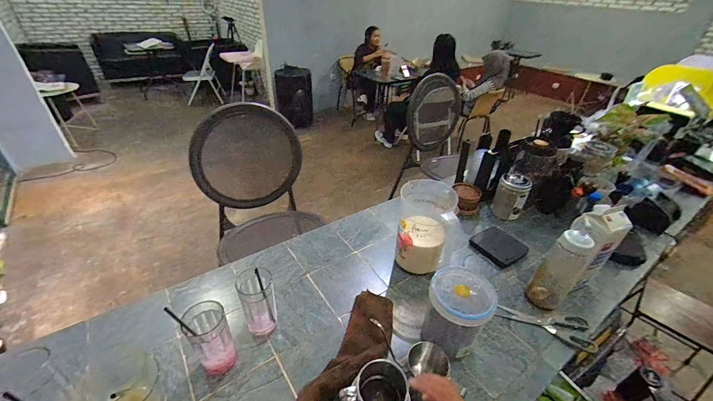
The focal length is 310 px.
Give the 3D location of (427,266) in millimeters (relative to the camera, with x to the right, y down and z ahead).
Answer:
(169, 158, 727)

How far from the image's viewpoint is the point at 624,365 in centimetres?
116.8

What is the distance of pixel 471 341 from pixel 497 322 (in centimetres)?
10.4

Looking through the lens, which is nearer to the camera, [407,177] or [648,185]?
[648,185]

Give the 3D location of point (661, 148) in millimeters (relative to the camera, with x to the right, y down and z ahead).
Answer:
(1356, -229, 1355)

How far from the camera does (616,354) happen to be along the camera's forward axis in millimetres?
1172

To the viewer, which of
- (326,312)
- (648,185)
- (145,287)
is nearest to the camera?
(326,312)

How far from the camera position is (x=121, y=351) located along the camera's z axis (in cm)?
59.5

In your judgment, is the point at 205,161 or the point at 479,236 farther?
the point at 205,161

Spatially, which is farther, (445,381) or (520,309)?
(520,309)

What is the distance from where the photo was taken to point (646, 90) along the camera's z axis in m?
1.876

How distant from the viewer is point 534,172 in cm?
106.5

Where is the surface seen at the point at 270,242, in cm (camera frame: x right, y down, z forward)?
(-35.1, 17.2, 123.8)

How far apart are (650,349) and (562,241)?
42.68 inches

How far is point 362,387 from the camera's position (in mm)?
482

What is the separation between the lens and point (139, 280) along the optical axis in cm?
201.2

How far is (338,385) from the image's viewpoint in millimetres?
541

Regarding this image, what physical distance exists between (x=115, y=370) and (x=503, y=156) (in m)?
1.194

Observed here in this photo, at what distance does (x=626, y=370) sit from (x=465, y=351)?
3.452 feet

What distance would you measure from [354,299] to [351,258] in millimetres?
134

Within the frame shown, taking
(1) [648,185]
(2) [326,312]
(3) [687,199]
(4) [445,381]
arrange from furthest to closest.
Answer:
(3) [687,199] → (1) [648,185] → (2) [326,312] → (4) [445,381]

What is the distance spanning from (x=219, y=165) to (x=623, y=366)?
1.738 m

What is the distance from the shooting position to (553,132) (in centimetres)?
105.3
